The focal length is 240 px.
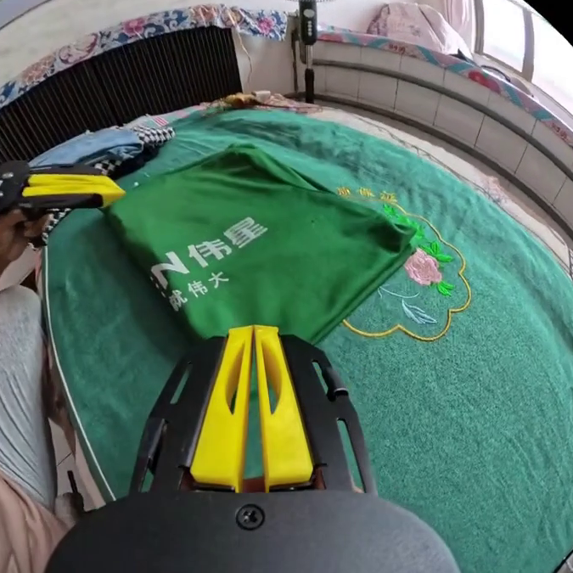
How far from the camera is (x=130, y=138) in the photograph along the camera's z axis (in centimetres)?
47.7

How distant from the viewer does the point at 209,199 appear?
1.037 feet

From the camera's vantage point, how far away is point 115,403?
157 mm

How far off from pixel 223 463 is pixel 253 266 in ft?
0.684

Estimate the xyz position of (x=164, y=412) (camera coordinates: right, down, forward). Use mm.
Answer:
(-40, 41, 64)

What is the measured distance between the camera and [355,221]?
0.293m

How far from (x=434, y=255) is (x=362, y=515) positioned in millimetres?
307

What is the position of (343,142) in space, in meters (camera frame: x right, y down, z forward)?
(0.130, -0.323, 0.488)

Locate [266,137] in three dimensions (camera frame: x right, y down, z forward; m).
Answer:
(-0.040, -0.368, 0.540)

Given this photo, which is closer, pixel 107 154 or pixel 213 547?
pixel 213 547

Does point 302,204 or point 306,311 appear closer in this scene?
point 306,311

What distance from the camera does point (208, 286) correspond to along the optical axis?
8.89 inches

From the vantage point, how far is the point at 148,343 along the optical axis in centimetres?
19.6

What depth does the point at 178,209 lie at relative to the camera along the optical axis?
0.303 m

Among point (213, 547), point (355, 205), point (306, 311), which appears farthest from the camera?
point (355, 205)

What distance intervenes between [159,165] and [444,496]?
710 millimetres

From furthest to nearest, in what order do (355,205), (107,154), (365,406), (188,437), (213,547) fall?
(107,154) → (355,205) → (365,406) → (188,437) → (213,547)

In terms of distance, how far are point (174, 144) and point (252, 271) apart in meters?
0.582

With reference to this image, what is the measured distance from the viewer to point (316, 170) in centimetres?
41.0

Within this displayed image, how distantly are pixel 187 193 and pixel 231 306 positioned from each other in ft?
0.702

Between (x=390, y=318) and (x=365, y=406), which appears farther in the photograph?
(x=390, y=318)

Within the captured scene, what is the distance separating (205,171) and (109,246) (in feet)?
0.629

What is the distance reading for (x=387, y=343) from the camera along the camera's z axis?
20.3 cm
